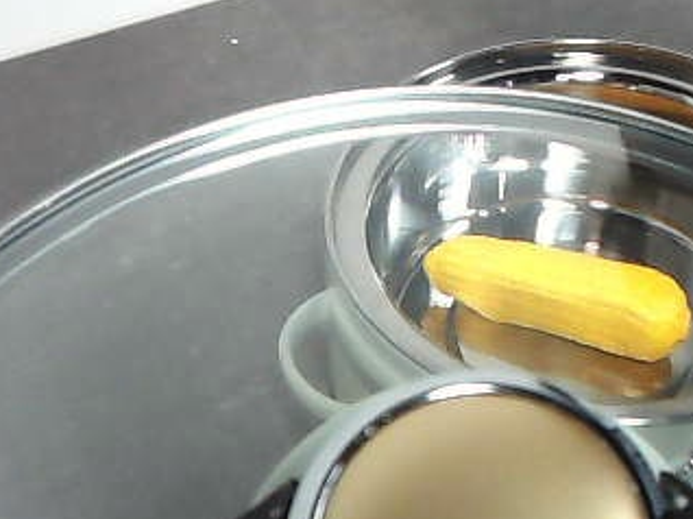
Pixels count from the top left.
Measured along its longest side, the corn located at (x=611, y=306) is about 13.3 centimeters.
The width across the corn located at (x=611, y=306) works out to 4.1 centimeters.
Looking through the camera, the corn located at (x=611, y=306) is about 47.3 centimeters away.
